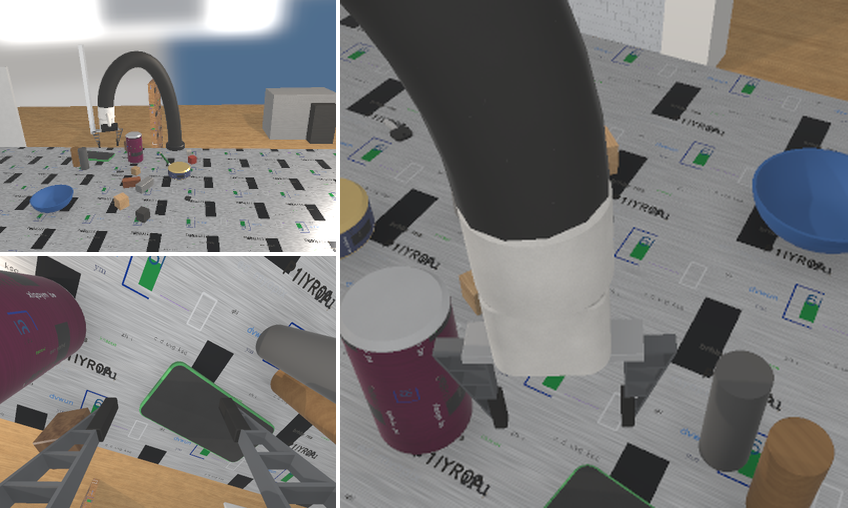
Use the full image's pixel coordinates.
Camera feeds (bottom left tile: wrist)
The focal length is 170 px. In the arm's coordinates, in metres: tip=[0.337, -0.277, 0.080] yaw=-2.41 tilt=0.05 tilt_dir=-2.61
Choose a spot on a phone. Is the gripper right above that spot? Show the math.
Phone: pixel (194, 410)
Where the gripper would land: (165, 365)
Offset right in the image ≈ 0.032 m
Offset up in the image ≈ -0.051 m
Image right, in the arm's axes = (cos(yaw), sin(yaw)) = (cos(-2.41), sin(-2.41)) = (-0.744, -0.668)
Image up, in the arm's axes = (-sin(yaw), cos(yaw)) = (0.668, -0.744)
Move = offset right × image right + offset up × image up = 0.032 × (-0.744, -0.668) + (-0.051) × (0.668, -0.744) = (-0.058, 0.017) m
Goal = tip + move = (0.337, -0.277) + (-0.058, 0.017) = (0.279, -0.260) m
Length of the move = √((-0.058)² + 0.017²) = 0.060 m
Lined up (within 0.02 m)? 0.060 ≥ 0.02, so no
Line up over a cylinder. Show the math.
Cylinder: pixel (301, 356)
Where the gripper would land: (165, 365)
Offset right in the image ≈ 0.090 m
Offset up in the image ≈ 0.027 m
Image right, in the arm's axes = (cos(yaw), sin(yaw)) = (cos(-2.41), sin(-2.41)) = (-0.744, -0.668)
Image up, in the arm's axes = (-sin(yaw), cos(yaw)) = (0.668, -0.744)
Move = offset right × image right + offset up × image up = 0.090 × (-0.744, -0.668) + 0.027 × (0.668, -0.744) = (-0.049, -0.080) m
Goal = tip + move = (0.337, -0.277) + (-0.049, -0.080) = (0.288, -0.357) m
Length of the move = √((-0.049)² + (-0.080)²) = 0.094 m
Lined up before the move (within 0.02 m)? 0.094 ≥ 0.02, so no
